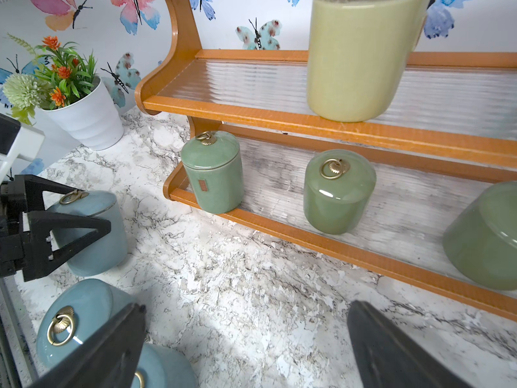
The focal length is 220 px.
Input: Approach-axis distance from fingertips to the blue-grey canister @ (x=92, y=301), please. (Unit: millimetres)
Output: roughly 85 mm
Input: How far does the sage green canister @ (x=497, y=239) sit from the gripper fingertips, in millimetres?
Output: roughly 241 mm
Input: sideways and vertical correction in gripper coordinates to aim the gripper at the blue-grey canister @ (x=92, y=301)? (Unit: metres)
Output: left 0.151 m and down 0.100 m
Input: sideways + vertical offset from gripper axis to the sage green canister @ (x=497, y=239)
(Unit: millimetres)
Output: right 221 mm and down 30 mm
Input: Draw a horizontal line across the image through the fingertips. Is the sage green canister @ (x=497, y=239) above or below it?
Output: above
